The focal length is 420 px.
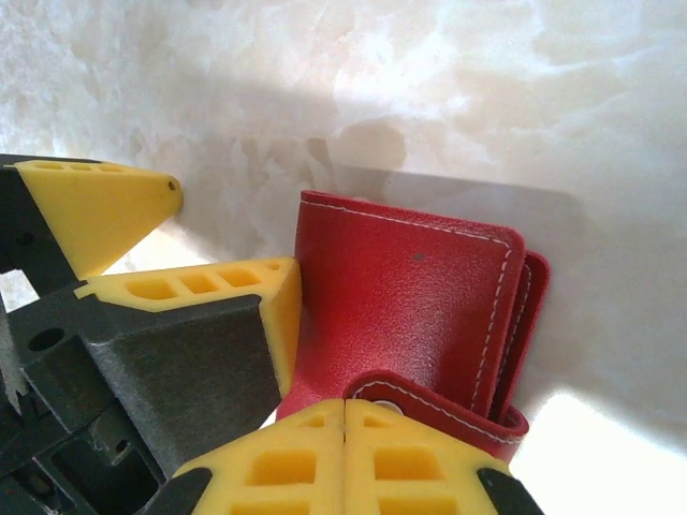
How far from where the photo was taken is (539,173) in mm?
100

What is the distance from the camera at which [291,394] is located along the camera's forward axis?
0.143m

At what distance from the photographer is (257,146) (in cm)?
16.2

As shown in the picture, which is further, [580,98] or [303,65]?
[303,65]

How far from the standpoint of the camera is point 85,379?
0.082 m

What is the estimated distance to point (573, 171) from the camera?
0.312 feet

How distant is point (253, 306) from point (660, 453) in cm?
9.6

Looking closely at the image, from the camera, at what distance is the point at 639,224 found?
89 millimetres

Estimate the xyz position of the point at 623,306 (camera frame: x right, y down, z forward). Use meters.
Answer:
(0.062, 0.010, 0.092)

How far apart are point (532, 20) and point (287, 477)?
4.34 inches

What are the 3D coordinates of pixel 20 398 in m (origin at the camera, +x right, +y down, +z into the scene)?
(-0.073, 0.031, 0.094)

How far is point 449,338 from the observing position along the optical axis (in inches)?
3.85

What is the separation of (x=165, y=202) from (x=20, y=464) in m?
0.126

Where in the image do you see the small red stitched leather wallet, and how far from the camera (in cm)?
(408, 300), 10.5 cm

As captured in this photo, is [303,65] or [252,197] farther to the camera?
[252,197]

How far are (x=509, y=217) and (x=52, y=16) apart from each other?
0.325 metres

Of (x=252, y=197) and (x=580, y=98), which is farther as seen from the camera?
(x=252, y=197)

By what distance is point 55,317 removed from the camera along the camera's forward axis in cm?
8.5
